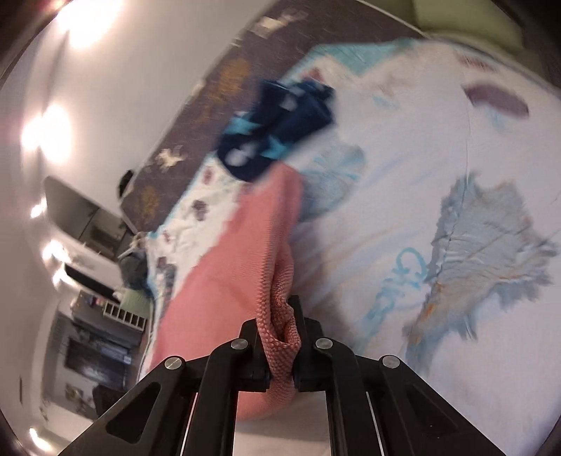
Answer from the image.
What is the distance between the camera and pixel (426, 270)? 10.4cm.
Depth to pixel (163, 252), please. 117.0cm.
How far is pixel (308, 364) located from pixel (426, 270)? 8.6cm.
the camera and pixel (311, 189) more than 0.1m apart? Yep.
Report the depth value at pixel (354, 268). 14.1cm.
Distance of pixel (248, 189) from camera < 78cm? Yep.
